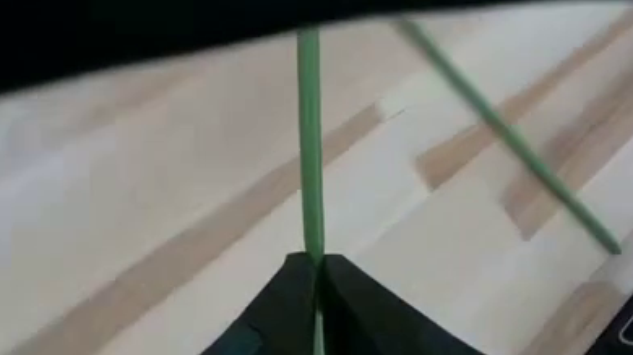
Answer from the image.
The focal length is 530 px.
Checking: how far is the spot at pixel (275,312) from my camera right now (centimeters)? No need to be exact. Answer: 8 cm.
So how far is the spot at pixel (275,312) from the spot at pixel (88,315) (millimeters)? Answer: 106 mm.
